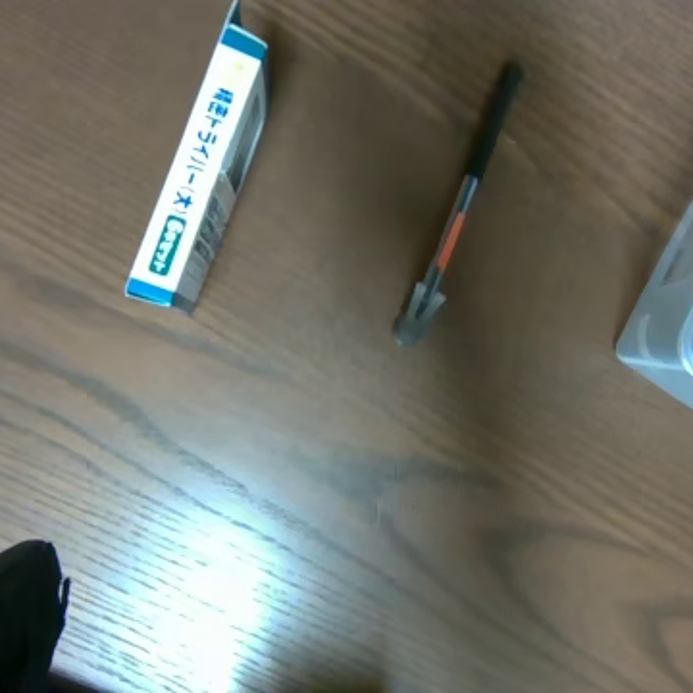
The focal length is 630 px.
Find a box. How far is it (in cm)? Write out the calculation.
Pixel: (187, 224)
Edge pixels: (158, 305), (258, 38)
Size in the image = √((258 - 158)² + (305 - 38)²) = 285 px
True size ≈ 13.5 cm
Distance from the camera = focal length · true size / size in the image = 630 · 13.5 / 285 = 29.8 cm
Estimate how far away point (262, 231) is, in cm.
36.3
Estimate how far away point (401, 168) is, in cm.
37.6
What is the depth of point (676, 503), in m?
0.394
